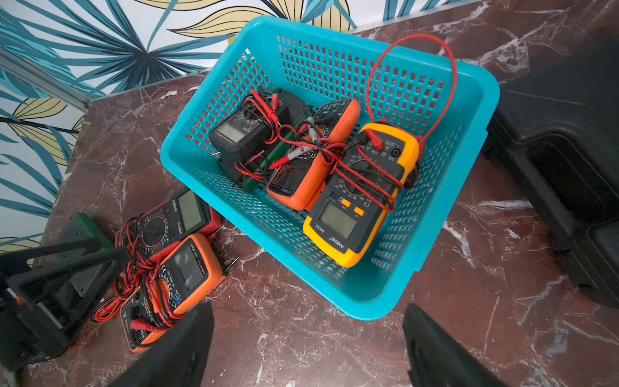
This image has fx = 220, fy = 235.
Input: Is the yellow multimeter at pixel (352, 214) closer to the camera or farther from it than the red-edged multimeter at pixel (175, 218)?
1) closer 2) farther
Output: 1
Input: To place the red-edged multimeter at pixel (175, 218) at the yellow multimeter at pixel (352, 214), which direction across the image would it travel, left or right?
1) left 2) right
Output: 2
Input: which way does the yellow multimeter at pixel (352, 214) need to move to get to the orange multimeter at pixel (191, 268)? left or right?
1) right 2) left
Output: 2
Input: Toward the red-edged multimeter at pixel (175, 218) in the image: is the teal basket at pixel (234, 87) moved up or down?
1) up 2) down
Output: 2
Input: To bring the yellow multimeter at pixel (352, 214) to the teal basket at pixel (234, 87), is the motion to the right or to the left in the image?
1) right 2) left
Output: 2
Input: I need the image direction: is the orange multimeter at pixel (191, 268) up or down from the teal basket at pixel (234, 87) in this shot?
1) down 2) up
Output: 1
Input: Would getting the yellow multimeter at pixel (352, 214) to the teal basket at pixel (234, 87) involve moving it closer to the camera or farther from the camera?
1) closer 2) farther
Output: 2
